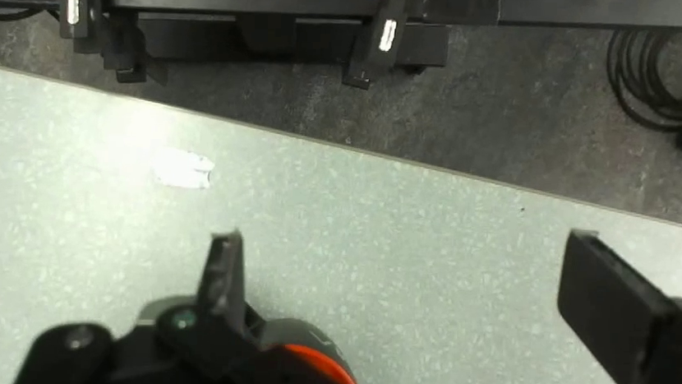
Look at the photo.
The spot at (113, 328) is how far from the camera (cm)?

40.1 centimetres.

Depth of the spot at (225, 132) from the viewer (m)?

0.399 metres.

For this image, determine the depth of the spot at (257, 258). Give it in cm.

40.5 centimetres.

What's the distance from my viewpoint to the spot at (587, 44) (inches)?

45.9 inches.

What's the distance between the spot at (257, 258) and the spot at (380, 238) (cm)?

8.4 centimetres.

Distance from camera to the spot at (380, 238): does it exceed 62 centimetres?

No.

